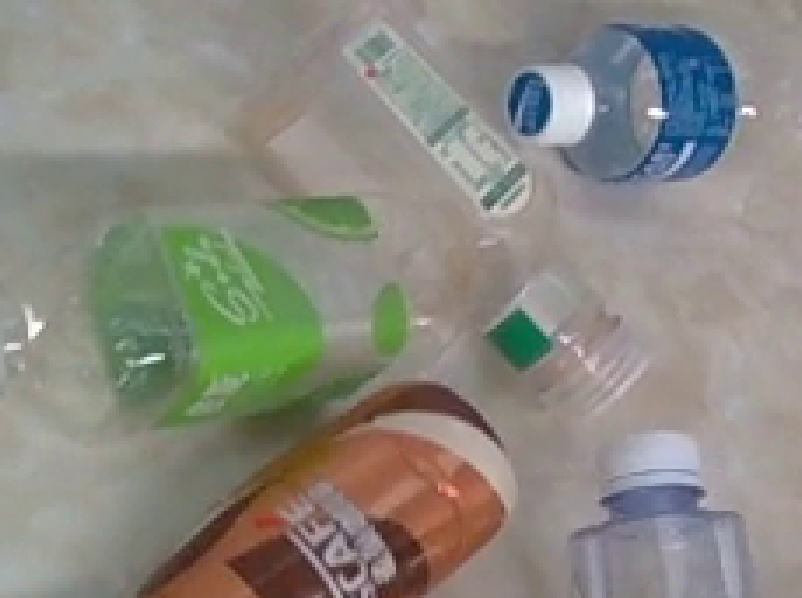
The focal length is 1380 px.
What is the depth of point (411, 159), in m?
0.453
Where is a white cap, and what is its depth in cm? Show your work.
Location: (548, 99)
Edges: (509, 104), (597, 104)
Apparent span = 597 − 509 = 88 px
Physical span ≈ 3.4 cm
Distance = focal length × physical span ÷ apparent span = 1380 × 3.4 ÷ 88 = 53.3 cm
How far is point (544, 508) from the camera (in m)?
0.498
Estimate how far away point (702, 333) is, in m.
0.587
